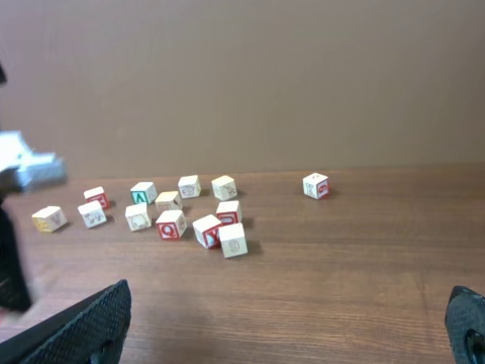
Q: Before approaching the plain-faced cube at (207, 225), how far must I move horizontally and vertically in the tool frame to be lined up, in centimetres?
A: The in-plane displacement from the gripper axis to the plain-faced cube at (207, 225) amounts to 11.0 cm to the left and 16.4 cm down.
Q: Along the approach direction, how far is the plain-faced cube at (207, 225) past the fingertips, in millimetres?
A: The fingertips would draw even with the plain-faced cube at (207, 225) after a forward move of 300 mm.
